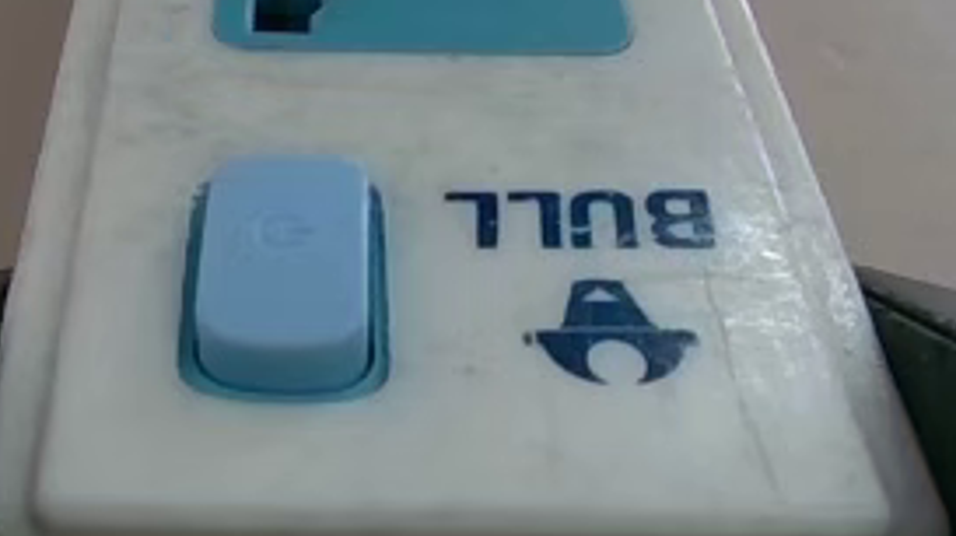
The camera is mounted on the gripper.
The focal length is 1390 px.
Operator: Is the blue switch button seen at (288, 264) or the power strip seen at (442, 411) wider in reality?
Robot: the power strip
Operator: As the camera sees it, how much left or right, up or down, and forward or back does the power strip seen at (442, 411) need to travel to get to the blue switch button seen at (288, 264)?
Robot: left by 0.9 cm, then up by 0.9 cm, then forward by 0.4 cm
